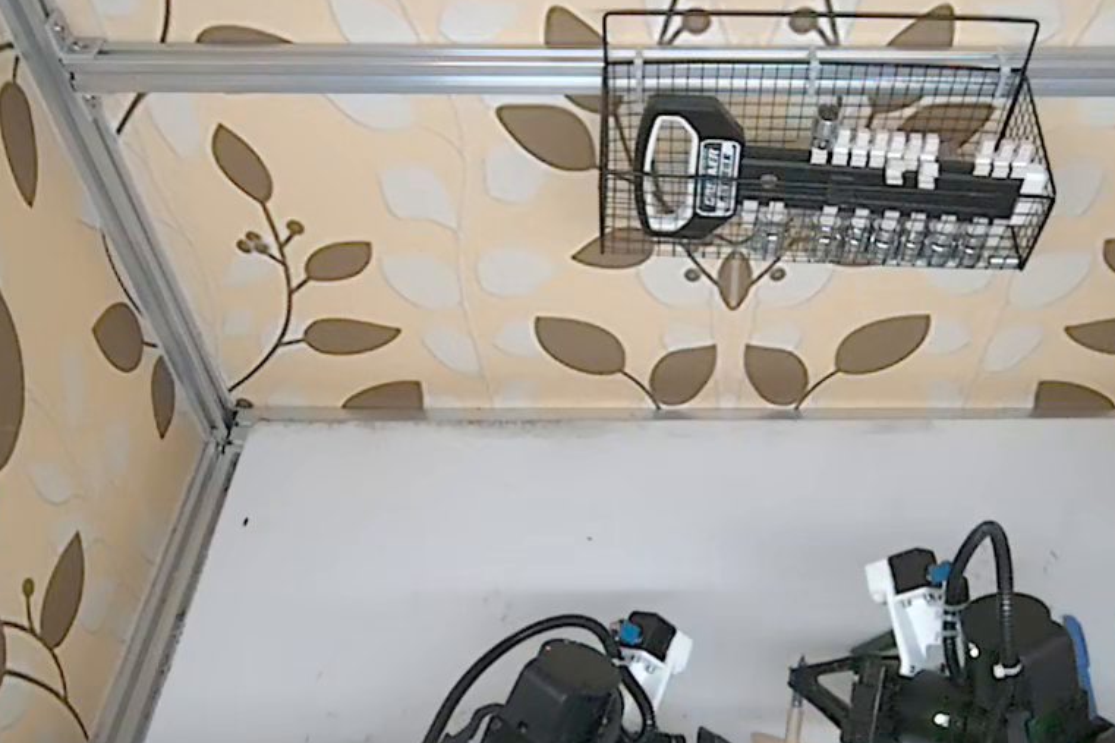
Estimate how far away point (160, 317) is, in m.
1.140
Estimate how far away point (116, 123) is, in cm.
99.7
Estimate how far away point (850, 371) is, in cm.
121.1
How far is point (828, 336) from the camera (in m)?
1.183
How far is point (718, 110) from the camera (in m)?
0.812
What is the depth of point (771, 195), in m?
0.860
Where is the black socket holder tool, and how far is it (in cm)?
(693, 172), 84.8 cm
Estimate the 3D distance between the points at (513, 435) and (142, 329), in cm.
39.9
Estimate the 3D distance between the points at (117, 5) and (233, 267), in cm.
26.6
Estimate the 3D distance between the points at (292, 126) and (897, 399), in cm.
68.9
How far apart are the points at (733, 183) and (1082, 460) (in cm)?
57.7
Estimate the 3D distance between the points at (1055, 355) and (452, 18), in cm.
71.0
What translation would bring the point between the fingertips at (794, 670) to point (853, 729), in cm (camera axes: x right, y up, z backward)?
2.9, -2.8, 9.6
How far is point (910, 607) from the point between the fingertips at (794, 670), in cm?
11.4
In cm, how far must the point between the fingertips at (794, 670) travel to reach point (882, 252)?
35.3
